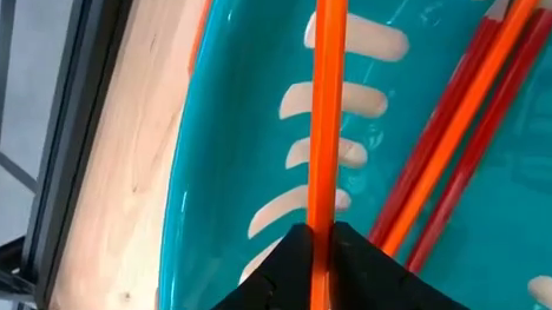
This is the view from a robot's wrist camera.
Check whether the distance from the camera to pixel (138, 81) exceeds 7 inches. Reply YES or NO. YES
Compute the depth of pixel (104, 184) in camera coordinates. 10.3 inches
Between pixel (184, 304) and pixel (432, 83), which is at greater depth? Pixel (432, 83)
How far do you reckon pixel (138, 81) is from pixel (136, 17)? 1.4 inches
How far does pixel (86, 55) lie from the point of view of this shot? 8.6 inches
